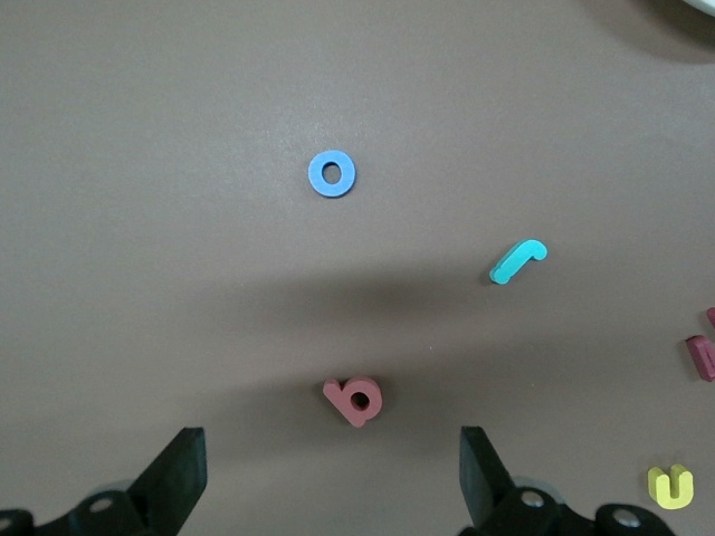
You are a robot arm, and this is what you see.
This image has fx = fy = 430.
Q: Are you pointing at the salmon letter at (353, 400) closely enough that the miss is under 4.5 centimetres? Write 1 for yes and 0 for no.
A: 1
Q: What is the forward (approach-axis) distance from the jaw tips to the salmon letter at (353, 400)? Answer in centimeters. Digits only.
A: 8.4
